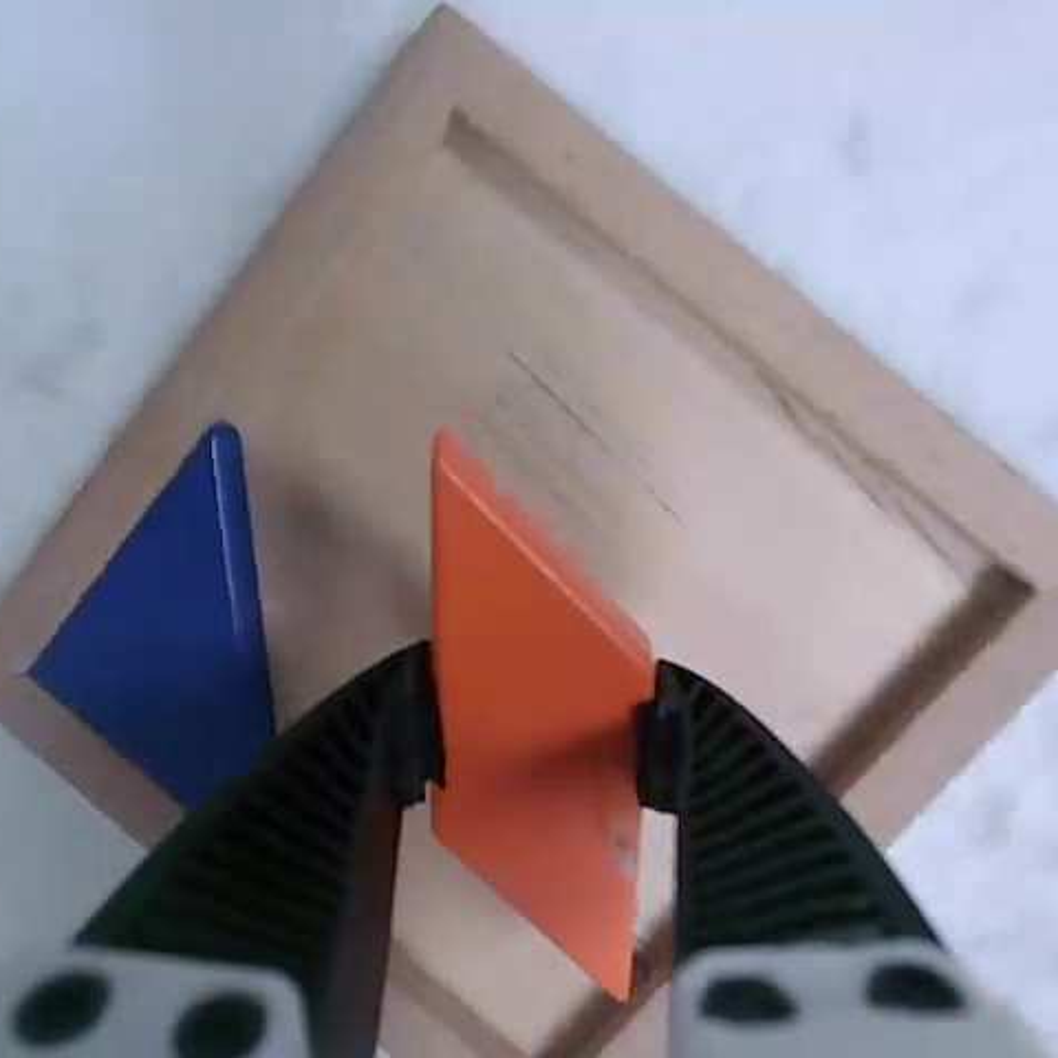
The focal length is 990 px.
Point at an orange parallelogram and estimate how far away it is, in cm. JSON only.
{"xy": [508, 596], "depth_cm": 11.2}
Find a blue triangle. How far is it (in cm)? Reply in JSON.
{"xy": [159, 618], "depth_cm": 14.5}
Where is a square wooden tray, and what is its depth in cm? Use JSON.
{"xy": [796, 347], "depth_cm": 13.4}
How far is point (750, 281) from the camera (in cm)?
13.3
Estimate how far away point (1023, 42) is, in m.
0.130
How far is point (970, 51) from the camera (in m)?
0.131
